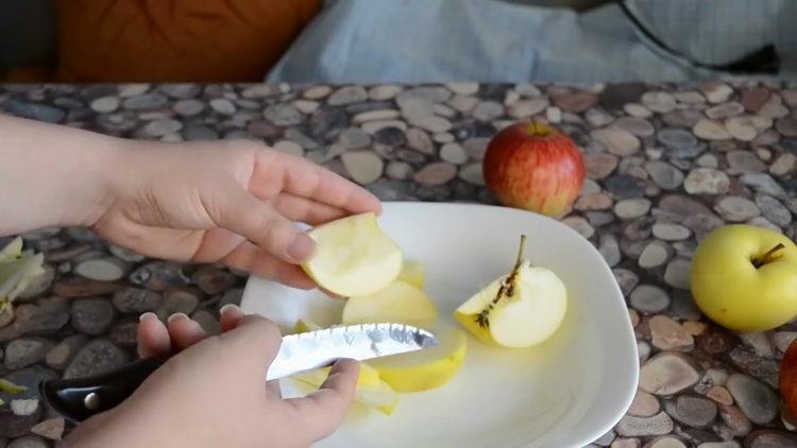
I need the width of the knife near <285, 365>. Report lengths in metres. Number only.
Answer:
0.025
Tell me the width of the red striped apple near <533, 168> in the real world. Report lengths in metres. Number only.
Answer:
0.069
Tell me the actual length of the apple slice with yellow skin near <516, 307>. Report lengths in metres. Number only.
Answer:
0.065
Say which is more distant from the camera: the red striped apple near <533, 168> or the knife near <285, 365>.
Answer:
red striped apple
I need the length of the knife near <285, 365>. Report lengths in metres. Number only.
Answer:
0.217
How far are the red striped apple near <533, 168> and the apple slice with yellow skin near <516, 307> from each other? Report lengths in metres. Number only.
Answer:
0.134
